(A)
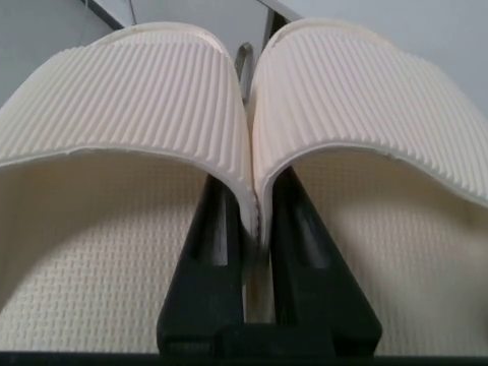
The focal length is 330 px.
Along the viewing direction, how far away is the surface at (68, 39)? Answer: 1.24 m
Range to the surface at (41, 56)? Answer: 1.25 m
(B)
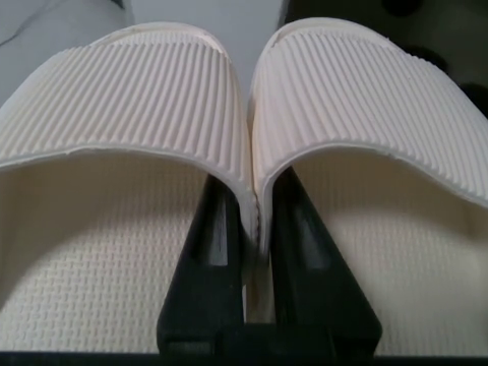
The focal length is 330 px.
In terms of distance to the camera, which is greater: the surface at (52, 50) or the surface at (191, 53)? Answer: the surface at (52, 50)
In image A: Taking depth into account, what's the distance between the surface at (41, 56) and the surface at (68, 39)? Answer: 0.13 m
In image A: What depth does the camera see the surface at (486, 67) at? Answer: 0.39 m
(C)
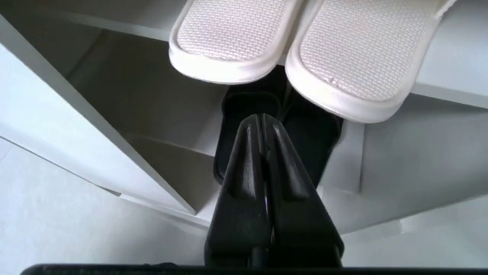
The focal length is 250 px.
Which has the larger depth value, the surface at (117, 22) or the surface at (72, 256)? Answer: the surface at (72, 256)
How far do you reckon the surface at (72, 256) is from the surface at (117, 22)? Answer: 0.66 m
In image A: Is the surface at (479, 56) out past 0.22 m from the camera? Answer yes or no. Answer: yes
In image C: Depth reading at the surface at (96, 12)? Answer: 0.21 m
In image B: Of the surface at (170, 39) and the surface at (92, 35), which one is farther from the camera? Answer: the surface at (92, 35)
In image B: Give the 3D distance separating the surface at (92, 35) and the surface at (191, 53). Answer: 0.99 m
